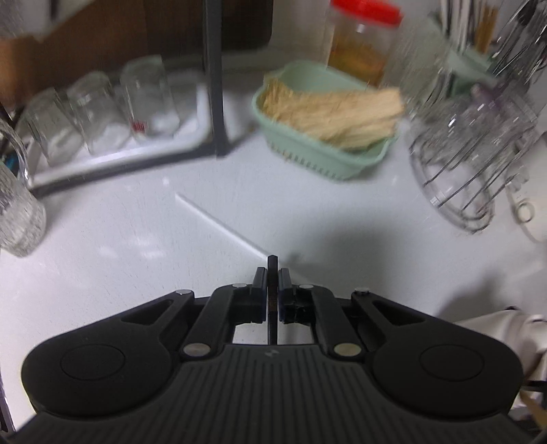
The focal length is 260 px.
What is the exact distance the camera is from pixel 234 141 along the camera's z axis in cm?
27.7

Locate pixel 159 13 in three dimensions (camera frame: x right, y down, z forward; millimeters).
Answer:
(-112, -200, 175)

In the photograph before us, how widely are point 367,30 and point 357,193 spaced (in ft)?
0.630

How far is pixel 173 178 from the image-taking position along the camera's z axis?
9.73 inches

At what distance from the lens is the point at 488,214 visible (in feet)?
0.923

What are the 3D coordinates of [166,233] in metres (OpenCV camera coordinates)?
(-0.096, 0.016, 0.220)

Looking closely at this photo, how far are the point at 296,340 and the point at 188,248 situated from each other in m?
0.120

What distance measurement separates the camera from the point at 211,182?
0.250m

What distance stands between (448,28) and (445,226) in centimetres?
28.0

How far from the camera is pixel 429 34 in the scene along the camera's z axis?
8.65 inches

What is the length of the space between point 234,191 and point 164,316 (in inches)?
7.23

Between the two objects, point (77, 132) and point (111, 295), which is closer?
point (111, 295)

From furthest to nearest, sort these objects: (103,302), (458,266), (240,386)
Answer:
(458,266), (103,302), (240,386)

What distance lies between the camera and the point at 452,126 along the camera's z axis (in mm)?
230

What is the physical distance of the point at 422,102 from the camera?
28.5 cm

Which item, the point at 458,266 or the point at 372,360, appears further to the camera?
the point at 458,266

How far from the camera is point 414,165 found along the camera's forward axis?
0.975 ft
